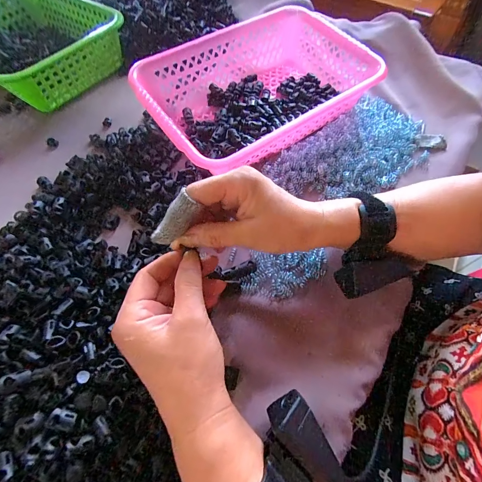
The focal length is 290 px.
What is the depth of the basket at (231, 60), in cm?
41.4
